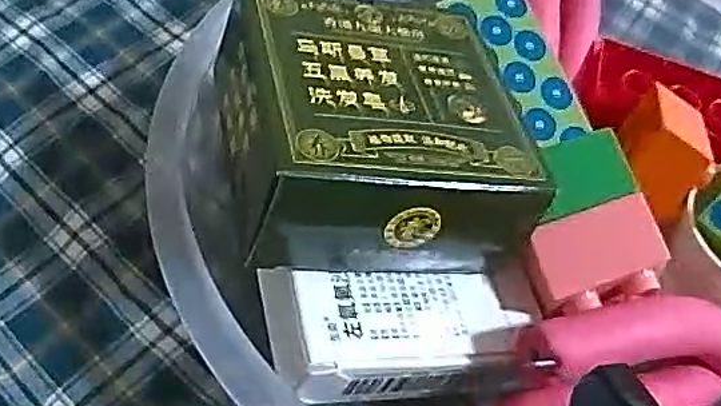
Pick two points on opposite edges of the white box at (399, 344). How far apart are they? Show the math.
Physical size ≈ 2.9 cm
Edge pixels: (398, 273), (400, 397)
Size in the image = √((400 - 398)² + (397 - 273)²) = 124 px
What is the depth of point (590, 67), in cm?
24.8
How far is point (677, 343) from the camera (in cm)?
17.4
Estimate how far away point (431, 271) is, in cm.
18.9
